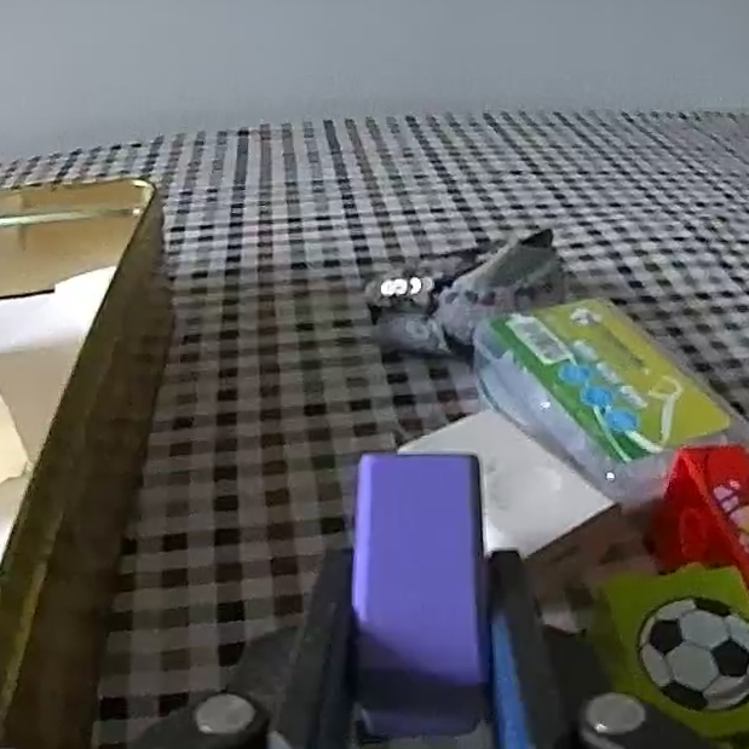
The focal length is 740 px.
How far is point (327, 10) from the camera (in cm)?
43.8
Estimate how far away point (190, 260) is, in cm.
30.3
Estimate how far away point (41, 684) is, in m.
0.112
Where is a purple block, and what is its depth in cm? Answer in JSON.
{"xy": [415, 562], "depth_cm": 10.4}
